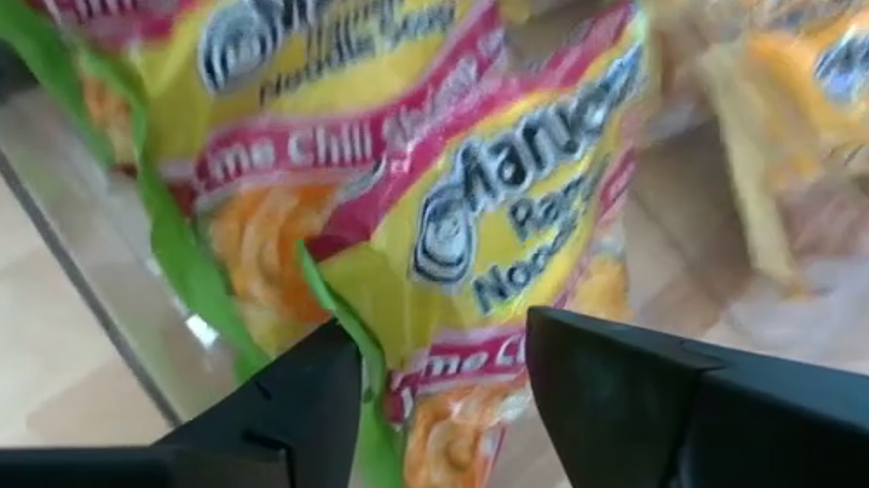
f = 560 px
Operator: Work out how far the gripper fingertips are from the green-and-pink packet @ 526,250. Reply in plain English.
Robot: Roughly 31 millimeters.
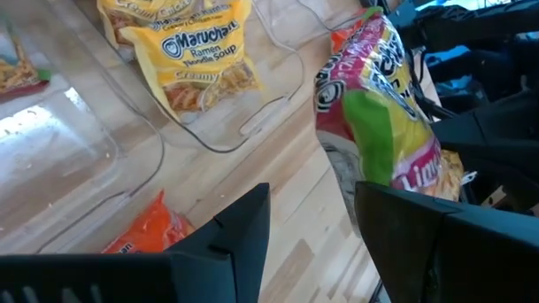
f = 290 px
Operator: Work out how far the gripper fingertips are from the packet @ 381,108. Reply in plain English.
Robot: Roughly 43 millimeters.
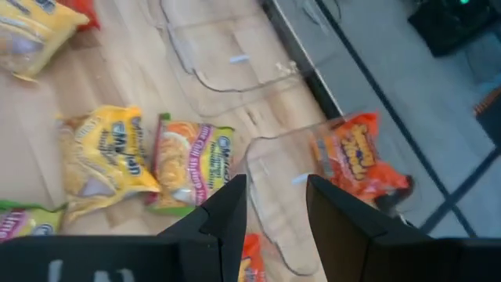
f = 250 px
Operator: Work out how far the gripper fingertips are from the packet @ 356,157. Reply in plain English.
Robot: Roughly 334 millimeters.
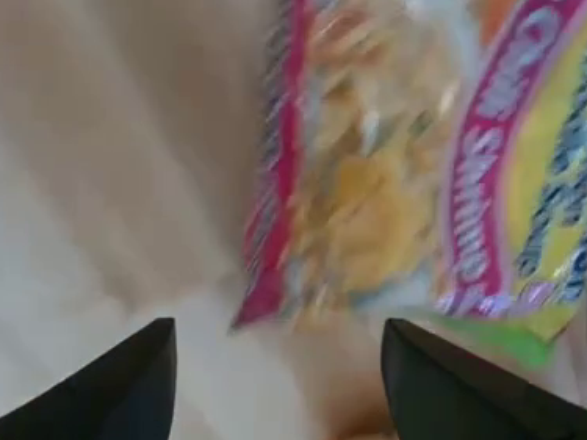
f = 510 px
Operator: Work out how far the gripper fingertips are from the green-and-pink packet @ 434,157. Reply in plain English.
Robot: Roughly 62 millimeters.
